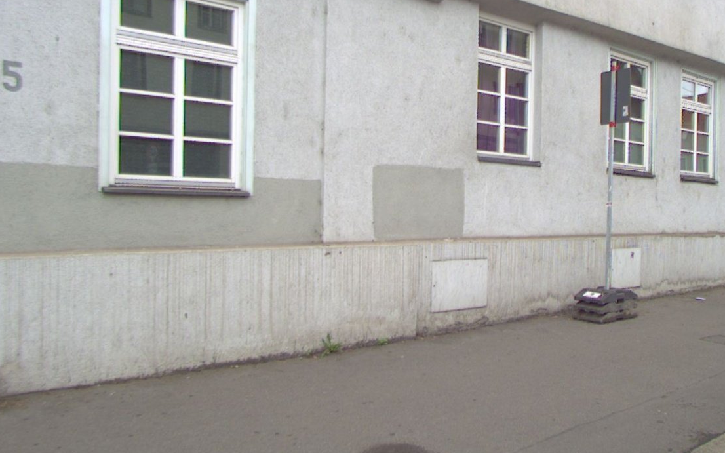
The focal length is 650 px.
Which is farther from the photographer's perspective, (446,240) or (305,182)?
(446,240)

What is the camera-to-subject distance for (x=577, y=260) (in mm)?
8095

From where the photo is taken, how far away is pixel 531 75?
25.7ft

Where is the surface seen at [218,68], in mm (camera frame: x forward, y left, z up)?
(5631, 1205, 1287)

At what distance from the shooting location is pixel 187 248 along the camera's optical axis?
5.33 m

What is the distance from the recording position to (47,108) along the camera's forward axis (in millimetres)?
4871

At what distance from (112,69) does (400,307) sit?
10.6ft

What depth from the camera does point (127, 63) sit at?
204 inches

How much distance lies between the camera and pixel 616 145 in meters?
8.97

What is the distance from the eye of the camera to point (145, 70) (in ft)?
17.3

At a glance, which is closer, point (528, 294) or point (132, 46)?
point (132, 46)

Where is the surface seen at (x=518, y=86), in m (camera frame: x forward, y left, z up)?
(8.05, -1.98, 1.71)

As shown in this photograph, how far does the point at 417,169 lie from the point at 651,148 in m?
4.62

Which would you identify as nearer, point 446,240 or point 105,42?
point 105,42

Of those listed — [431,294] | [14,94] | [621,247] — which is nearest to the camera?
[14,94]

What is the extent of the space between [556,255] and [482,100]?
6.68 ft

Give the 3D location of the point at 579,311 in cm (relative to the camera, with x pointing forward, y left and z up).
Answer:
(765, -263, -99)

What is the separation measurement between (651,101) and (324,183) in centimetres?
583

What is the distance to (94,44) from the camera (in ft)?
16.5

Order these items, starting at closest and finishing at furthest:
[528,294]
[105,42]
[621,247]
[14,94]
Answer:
[14,94], [105,42], [528,294], [621,247]

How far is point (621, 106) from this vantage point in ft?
24.8

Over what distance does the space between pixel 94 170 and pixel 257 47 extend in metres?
1.68

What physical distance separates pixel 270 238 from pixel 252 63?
147 cm
